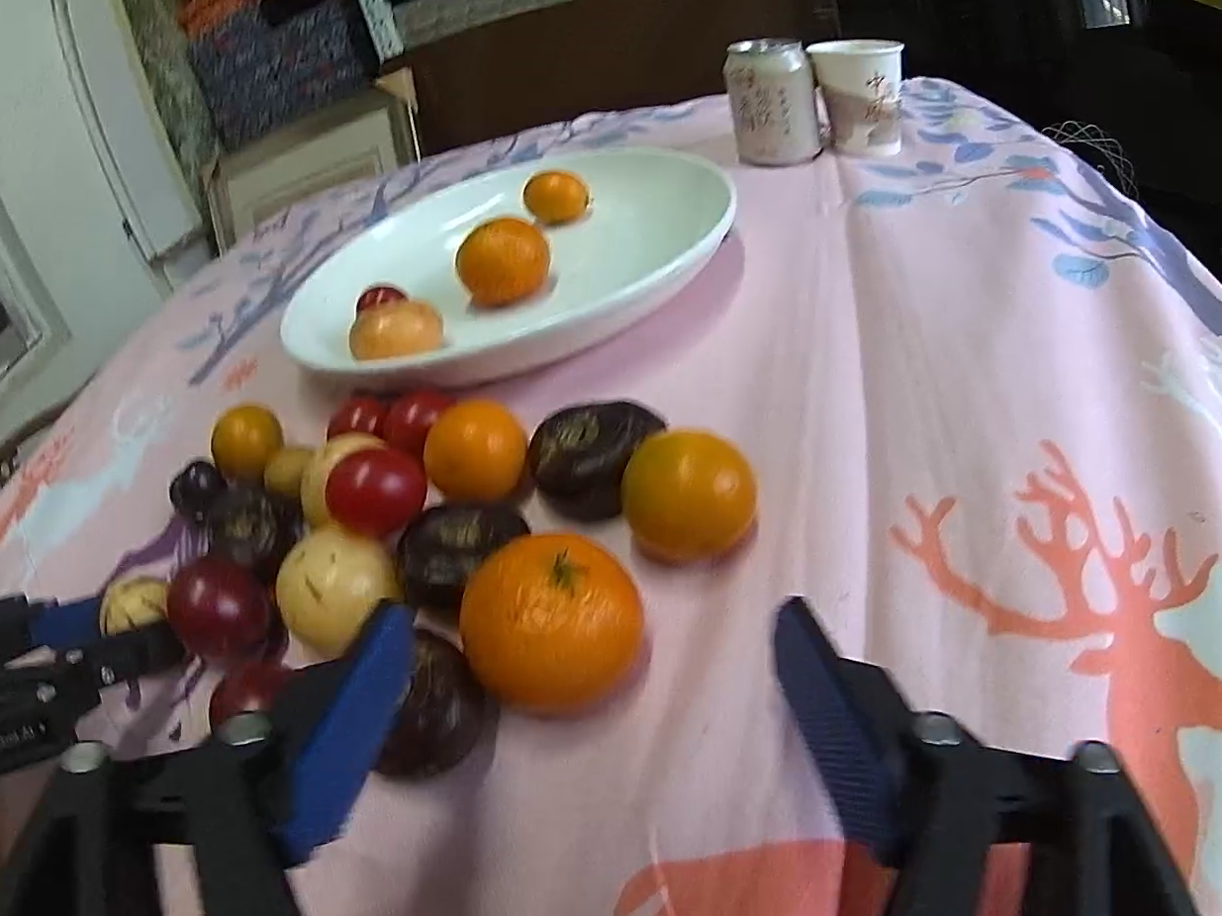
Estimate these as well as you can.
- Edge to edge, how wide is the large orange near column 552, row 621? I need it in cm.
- roughly 4.4 centimetres
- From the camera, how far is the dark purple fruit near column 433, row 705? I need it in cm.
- roughly 13.6 centimetres
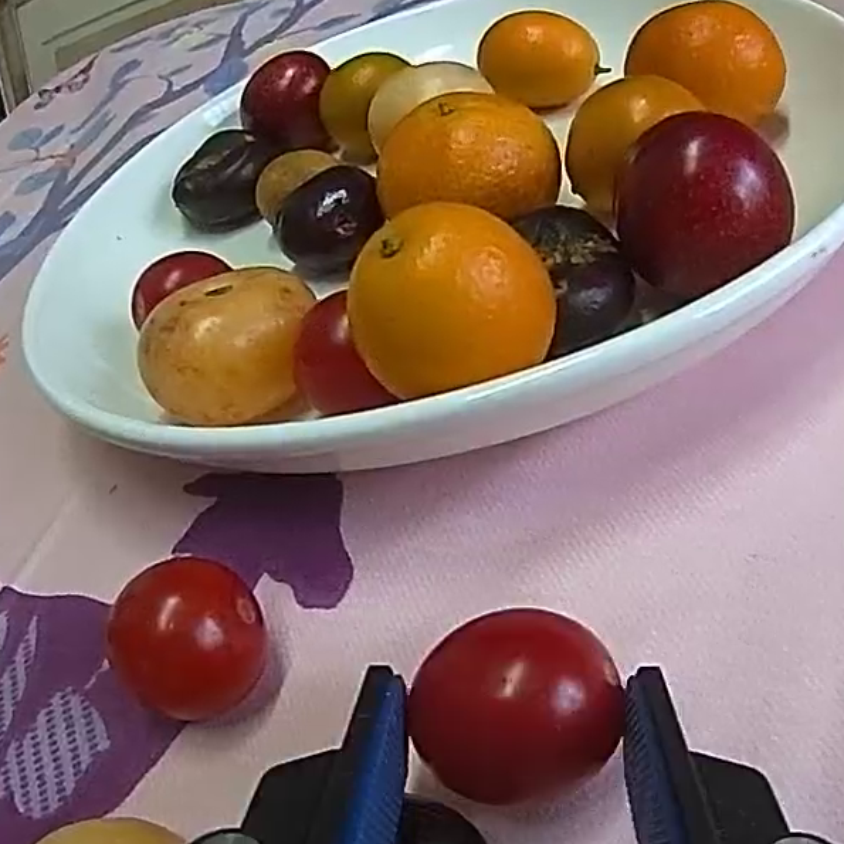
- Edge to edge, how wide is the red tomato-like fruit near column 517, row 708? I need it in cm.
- roughly 3.0 centimetres
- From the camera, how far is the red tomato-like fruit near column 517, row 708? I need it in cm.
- roughly 11.3 centimetres
